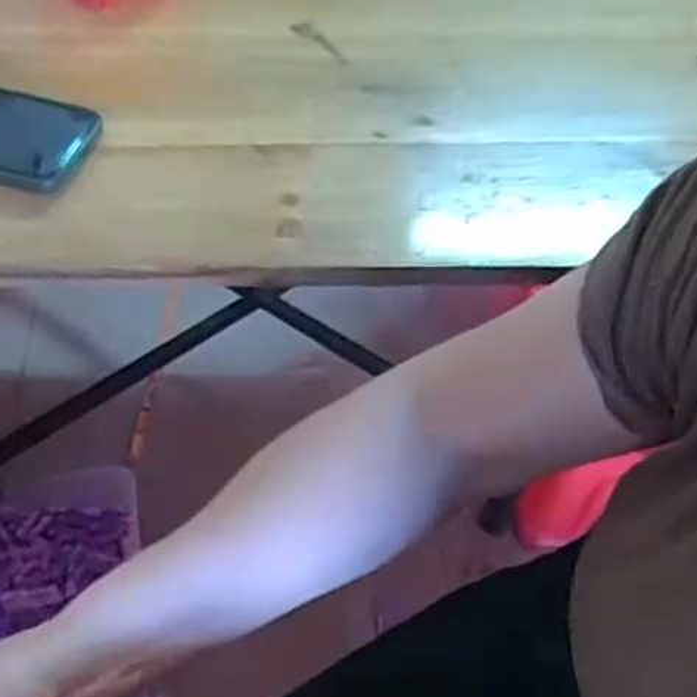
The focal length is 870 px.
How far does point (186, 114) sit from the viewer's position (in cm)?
57.9

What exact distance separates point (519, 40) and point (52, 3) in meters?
0.354

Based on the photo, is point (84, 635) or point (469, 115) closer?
point (84, 635)

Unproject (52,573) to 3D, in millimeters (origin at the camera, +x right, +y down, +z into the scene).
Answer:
(-350, 265, 1015)

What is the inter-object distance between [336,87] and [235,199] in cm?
12.6

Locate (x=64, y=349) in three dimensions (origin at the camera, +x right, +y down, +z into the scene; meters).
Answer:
(-0.443, 0.002, 1.330)

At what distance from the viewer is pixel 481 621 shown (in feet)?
1.706

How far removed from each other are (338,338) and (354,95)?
22.85 inches

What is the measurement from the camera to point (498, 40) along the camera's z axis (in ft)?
2.123

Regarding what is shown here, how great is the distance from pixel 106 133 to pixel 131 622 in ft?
1.044

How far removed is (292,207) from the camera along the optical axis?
53.3cm

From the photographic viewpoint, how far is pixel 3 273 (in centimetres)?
49.6

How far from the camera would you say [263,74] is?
2.016 feet

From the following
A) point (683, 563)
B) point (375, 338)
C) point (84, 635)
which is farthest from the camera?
point (375, 338)

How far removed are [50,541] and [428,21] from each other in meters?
0.779

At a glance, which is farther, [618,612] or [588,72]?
[588,72]

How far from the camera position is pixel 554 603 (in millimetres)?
511

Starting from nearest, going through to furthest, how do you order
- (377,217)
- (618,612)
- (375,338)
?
(618,612) → (377,217) → (375,338)

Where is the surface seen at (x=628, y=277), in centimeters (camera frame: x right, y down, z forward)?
(10.1, -2.6, 32.5)

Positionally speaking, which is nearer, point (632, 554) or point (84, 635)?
point (632, 554)

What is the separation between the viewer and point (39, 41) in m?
0.617

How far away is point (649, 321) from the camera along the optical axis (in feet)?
1.022

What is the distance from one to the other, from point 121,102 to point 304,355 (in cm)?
82.4
